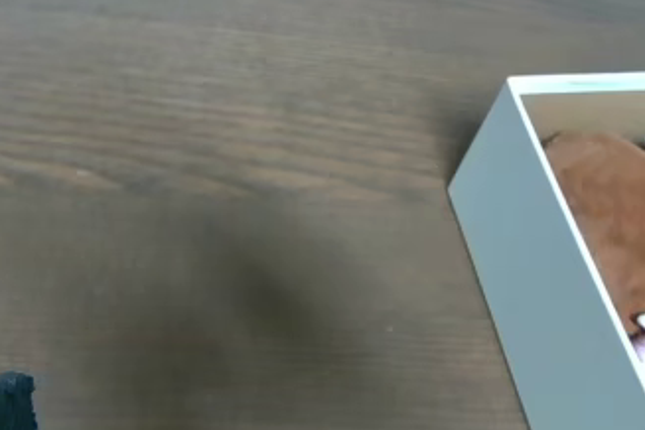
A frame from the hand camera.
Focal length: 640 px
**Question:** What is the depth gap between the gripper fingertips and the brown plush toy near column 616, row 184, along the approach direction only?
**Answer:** 21.5 cm

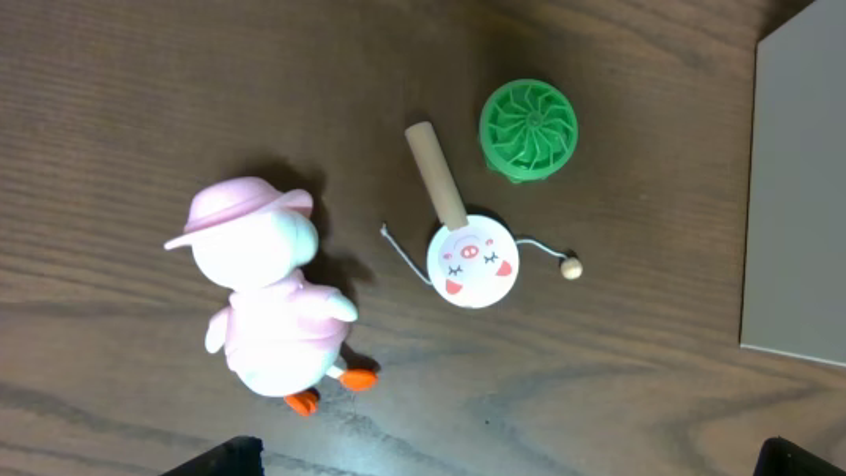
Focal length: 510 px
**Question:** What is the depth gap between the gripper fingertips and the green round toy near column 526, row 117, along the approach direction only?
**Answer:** 20.1 cm

